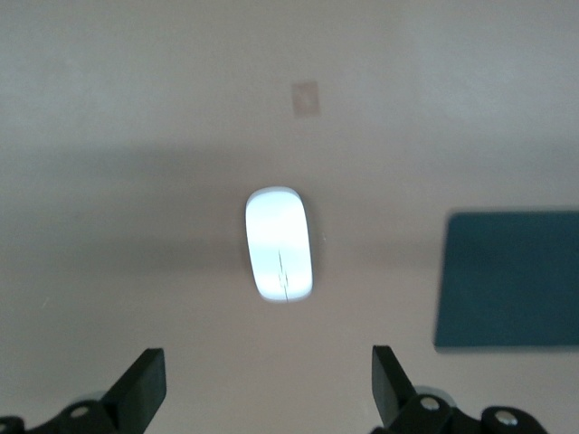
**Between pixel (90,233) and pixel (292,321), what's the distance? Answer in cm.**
22.8 centimetres

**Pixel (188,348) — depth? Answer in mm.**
391 millimetres

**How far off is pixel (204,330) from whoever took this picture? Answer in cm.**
38.4 centimetres

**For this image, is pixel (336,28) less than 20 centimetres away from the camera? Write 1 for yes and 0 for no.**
0

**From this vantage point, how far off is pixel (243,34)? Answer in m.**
0.302 metres

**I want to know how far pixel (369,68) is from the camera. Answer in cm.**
30.9 centimetres

